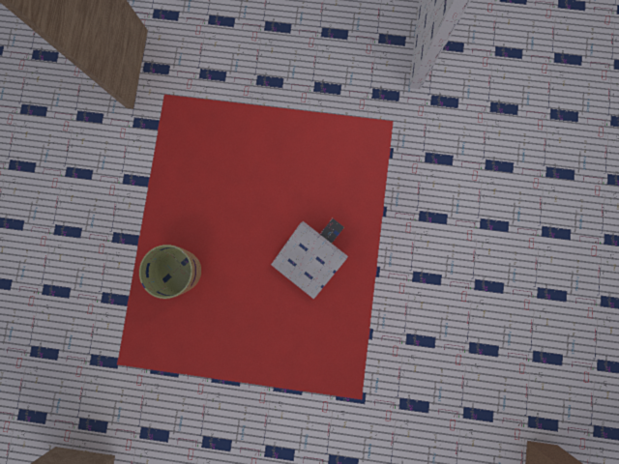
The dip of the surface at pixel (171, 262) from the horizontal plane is 1°.
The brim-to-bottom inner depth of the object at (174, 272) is 106 mm.
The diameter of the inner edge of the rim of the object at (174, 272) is 133 mm.
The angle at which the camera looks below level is 84°.
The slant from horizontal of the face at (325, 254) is 27°.
